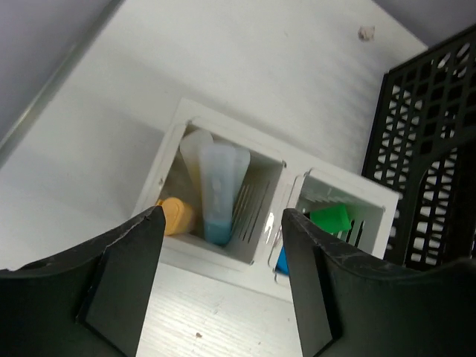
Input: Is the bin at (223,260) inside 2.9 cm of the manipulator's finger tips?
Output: No
